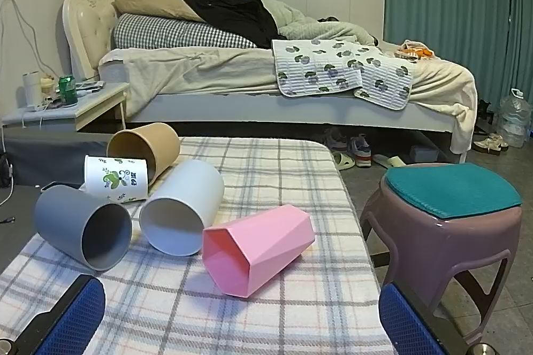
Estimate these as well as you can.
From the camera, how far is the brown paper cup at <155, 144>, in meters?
0.444
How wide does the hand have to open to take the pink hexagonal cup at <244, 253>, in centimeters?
5.7
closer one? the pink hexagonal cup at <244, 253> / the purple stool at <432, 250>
pink hexagonal cup
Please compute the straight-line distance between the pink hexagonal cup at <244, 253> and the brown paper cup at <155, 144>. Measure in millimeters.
251
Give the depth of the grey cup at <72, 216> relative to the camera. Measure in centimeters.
28.5
